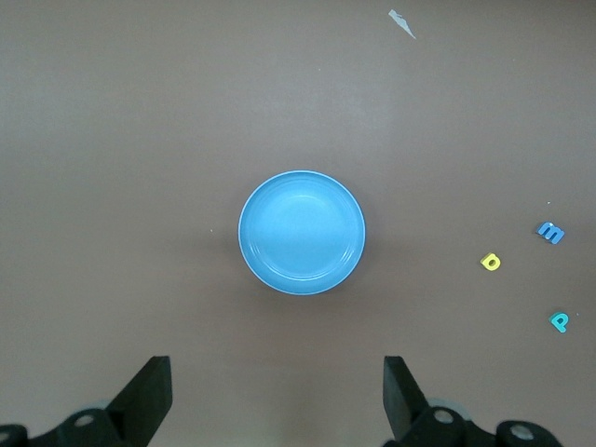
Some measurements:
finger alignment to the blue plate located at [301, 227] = 10 mm right, 26 mm up.
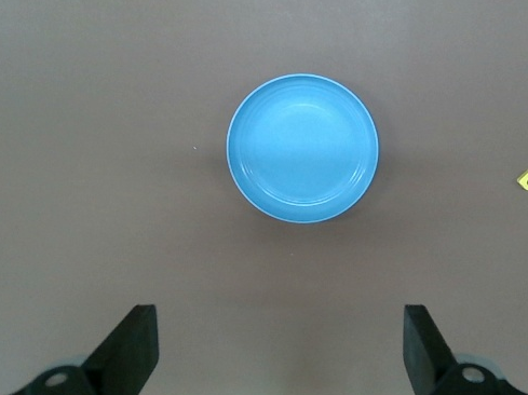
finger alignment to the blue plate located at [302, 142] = 3 mm right, 44 mm up.
